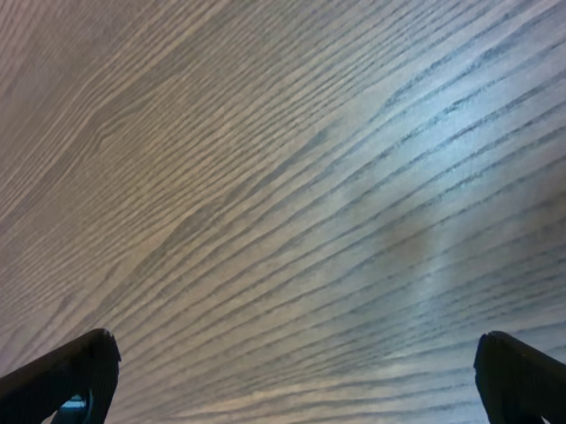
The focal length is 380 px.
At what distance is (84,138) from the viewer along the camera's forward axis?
0.29m

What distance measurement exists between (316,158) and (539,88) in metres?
0.10

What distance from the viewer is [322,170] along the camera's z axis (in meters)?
0.20

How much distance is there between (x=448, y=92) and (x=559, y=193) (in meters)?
0.06

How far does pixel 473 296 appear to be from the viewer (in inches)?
6.77

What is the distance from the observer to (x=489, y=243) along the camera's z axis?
166 millimetres

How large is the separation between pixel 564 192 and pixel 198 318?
0.22m

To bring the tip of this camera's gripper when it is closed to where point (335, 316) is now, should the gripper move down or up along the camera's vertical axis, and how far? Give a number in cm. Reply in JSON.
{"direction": "down", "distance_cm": 2.3}

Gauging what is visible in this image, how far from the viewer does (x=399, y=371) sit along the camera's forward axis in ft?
0.64

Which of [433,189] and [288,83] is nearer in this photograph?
[433,189]

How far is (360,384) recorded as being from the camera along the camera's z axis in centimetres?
20.7

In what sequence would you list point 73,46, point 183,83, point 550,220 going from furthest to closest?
point 73,46 → point 183,83 → point 550,220

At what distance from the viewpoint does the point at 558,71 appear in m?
0.14

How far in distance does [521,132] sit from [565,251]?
0.171 feet

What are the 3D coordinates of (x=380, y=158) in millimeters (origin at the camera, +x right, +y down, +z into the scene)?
(47, -26, 184)

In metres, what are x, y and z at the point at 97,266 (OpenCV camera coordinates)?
(-0.146, 0.043, 0.306)

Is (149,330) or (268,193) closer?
(268,193)

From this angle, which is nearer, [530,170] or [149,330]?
[530,170]

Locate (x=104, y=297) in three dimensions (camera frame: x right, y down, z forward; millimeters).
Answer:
(-141, 68, 306)

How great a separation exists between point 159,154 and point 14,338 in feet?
0.92

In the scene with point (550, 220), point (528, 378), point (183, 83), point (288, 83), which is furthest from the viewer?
point (183, 83)

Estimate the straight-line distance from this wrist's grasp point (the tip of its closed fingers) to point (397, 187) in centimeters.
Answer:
11.2

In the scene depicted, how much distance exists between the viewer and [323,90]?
193 mm

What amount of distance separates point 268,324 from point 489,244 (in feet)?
0.43

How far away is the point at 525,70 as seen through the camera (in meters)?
0.15

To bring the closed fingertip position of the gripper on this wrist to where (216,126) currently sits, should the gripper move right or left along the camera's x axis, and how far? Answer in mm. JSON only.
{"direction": "left", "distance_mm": 43}

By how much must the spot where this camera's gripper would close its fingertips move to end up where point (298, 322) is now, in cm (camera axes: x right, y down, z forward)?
(0.6, 2.9, 12.6)
